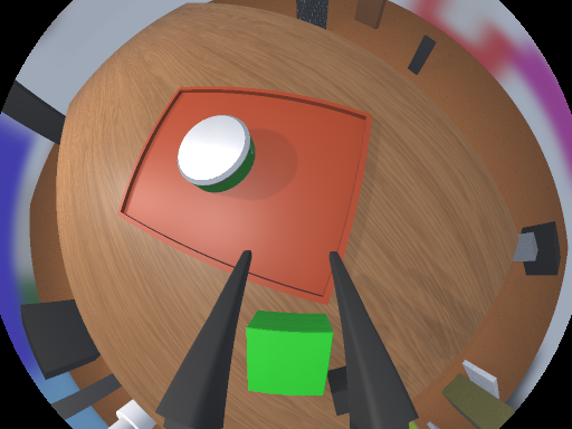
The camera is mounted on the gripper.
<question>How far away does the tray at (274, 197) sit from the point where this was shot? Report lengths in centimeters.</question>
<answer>about 19.5 cm</answer>
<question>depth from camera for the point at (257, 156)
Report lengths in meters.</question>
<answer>about 0.204 m</answer>
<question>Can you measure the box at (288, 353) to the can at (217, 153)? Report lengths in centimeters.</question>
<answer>about 19.2 cm</answer>
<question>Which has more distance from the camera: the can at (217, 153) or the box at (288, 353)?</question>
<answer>the can</answer>
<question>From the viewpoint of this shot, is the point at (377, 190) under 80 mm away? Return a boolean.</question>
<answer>false</answer>
